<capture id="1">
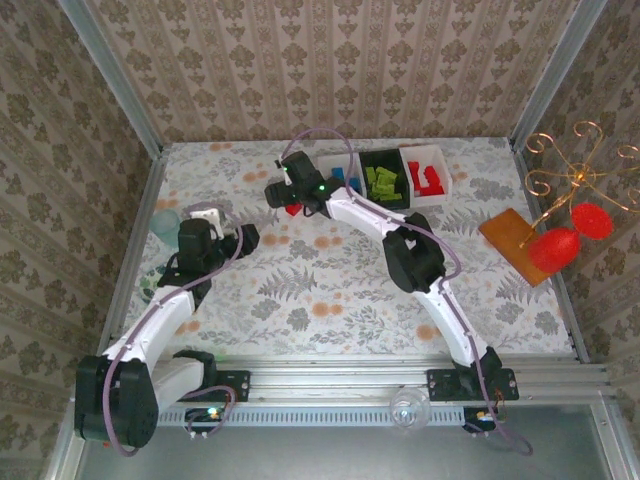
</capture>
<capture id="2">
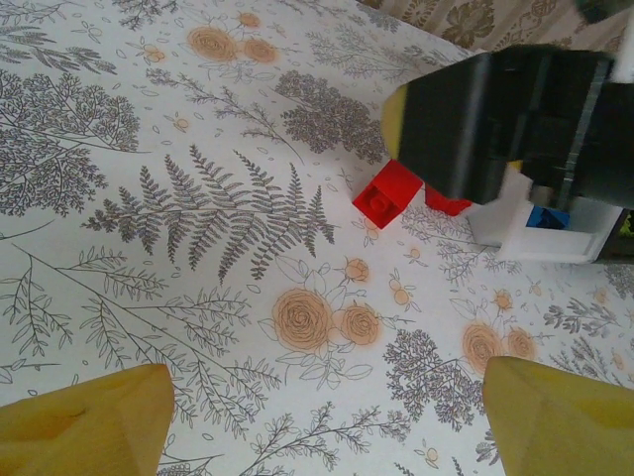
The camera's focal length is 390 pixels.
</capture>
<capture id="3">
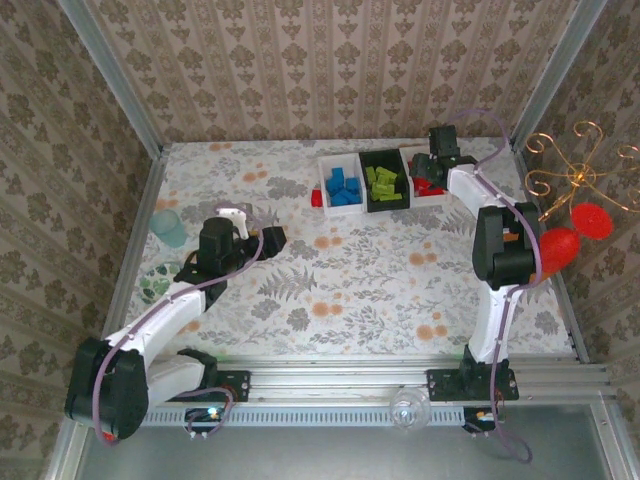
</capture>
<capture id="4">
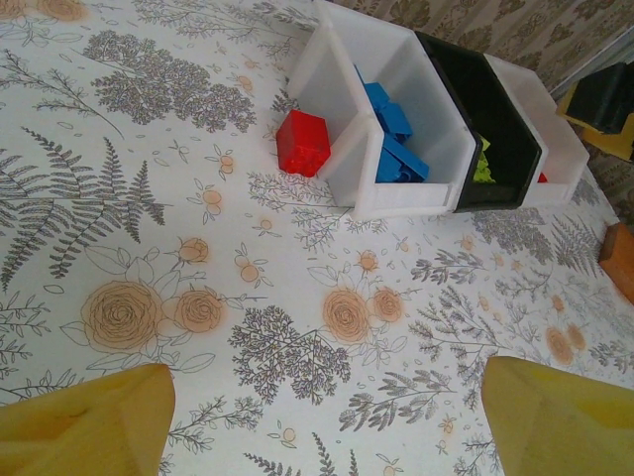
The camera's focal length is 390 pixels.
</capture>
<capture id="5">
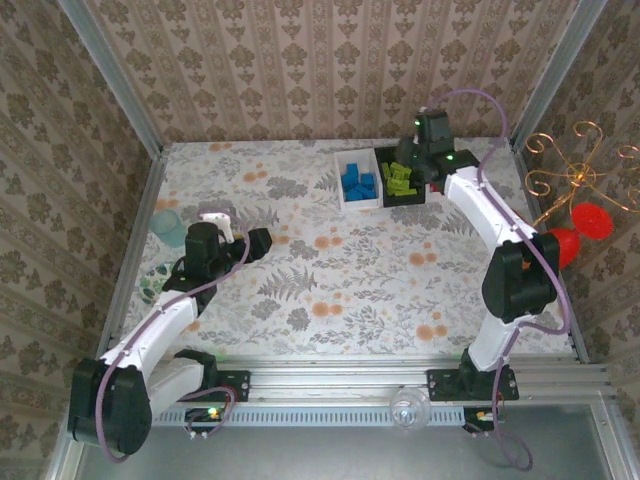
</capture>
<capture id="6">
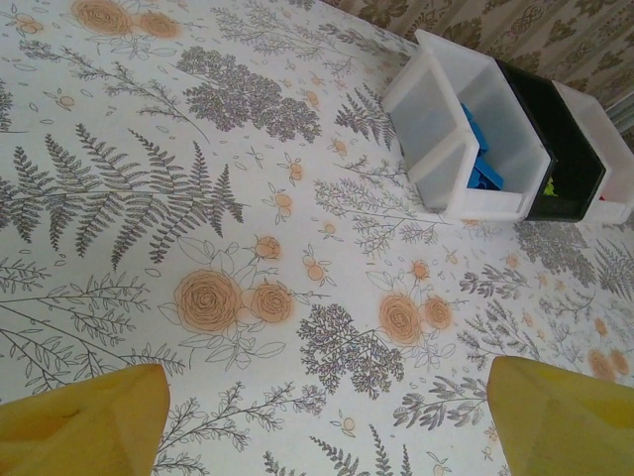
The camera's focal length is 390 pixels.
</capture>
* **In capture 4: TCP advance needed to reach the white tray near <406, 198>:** 23 cm
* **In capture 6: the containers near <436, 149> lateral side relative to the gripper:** Right
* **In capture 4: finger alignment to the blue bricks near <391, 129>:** Right: 6 cm and up: 1 cm
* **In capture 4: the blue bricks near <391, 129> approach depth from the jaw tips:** 30 cm
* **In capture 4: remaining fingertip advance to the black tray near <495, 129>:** 38 cm
